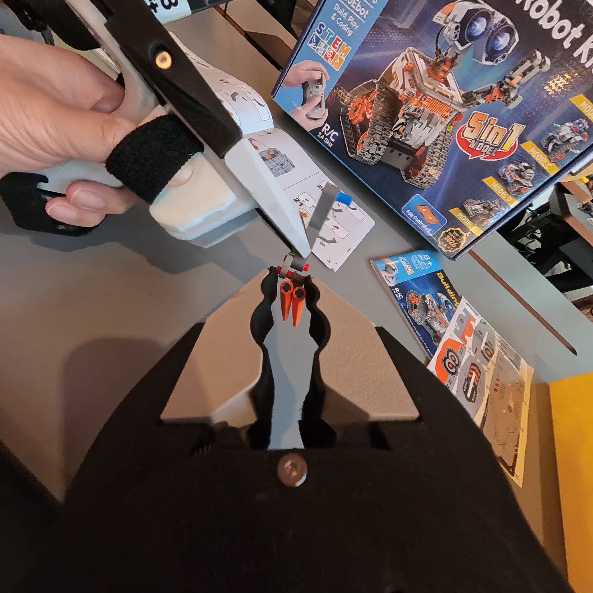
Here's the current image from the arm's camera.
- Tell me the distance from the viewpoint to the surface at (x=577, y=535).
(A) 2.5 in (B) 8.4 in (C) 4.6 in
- B
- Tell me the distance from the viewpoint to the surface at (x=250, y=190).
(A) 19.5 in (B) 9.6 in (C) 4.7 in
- C
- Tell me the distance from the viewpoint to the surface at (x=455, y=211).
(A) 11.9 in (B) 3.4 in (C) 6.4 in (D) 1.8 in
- A
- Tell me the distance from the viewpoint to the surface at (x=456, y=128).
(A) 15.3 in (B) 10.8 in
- B
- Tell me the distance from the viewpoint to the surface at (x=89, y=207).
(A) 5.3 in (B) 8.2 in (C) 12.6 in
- A
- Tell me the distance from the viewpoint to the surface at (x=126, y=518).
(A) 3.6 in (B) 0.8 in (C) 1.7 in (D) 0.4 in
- C
